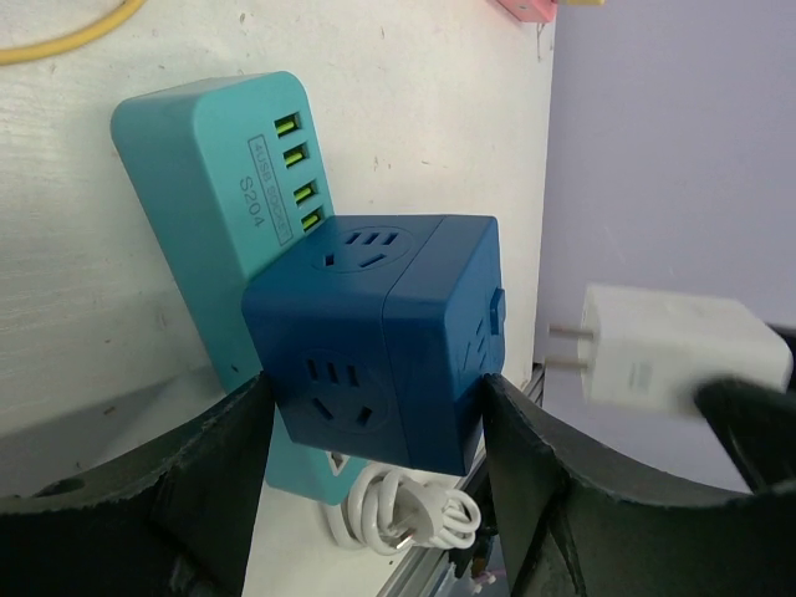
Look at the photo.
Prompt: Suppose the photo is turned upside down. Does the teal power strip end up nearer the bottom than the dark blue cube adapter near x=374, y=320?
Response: yes

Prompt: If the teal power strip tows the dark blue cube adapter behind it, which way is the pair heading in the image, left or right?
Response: left

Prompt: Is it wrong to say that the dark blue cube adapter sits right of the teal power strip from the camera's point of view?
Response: no

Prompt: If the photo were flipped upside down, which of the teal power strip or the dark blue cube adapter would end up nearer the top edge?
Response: the dark blue cube adapter

